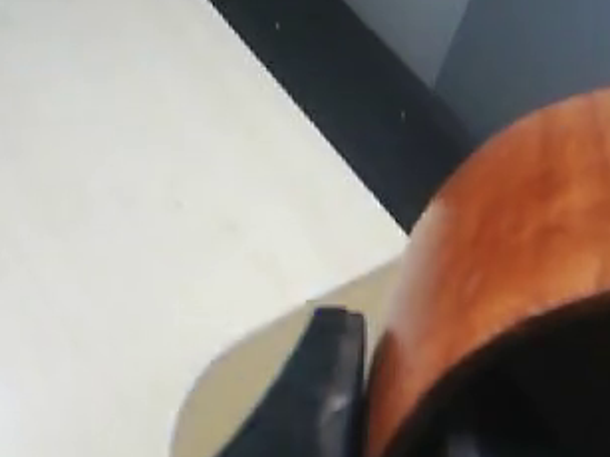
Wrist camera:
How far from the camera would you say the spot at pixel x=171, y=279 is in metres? 0.503m
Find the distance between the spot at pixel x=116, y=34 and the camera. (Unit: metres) 0.626m
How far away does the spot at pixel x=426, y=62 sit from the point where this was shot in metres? 0.999m
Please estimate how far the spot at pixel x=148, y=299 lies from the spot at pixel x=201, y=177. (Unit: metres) 0.092m
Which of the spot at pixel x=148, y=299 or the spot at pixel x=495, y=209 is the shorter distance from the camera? The spot at pixel x=495, y=209
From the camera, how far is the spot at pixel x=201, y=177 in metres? 0.557m
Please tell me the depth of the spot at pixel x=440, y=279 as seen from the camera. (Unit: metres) 0.097m
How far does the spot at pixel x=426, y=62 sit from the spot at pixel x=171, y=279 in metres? 0.566m
